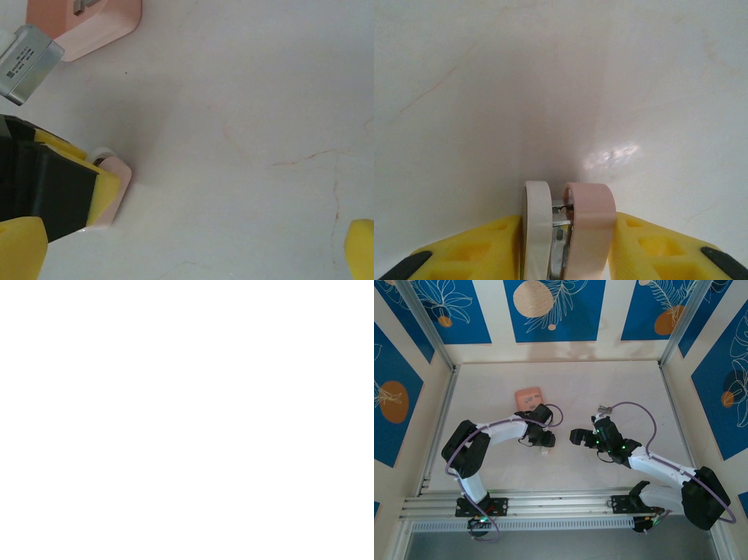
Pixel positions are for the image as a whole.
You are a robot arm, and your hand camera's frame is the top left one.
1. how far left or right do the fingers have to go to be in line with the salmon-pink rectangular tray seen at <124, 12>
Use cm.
Around 6.1 cm left.
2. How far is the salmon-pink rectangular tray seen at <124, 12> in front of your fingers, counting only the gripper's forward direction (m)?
Approximately 0.204 m.
